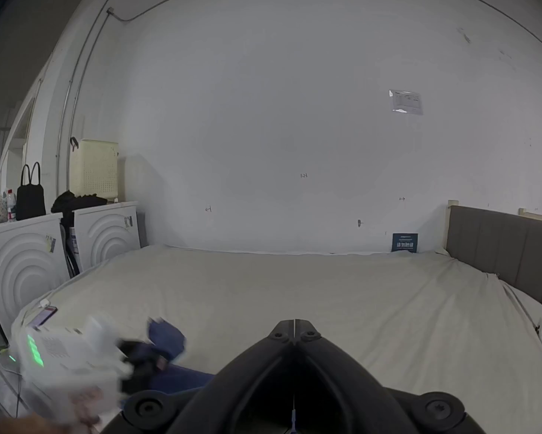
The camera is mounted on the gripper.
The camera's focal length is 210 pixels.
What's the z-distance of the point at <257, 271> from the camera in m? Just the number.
0.921

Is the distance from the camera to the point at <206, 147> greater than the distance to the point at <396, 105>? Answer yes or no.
Yes

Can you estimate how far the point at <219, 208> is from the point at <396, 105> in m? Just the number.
1.338

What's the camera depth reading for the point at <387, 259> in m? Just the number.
0.995

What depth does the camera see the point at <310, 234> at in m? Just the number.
1.275

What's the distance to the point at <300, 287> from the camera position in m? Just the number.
0.743

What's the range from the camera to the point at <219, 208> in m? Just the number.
1.398

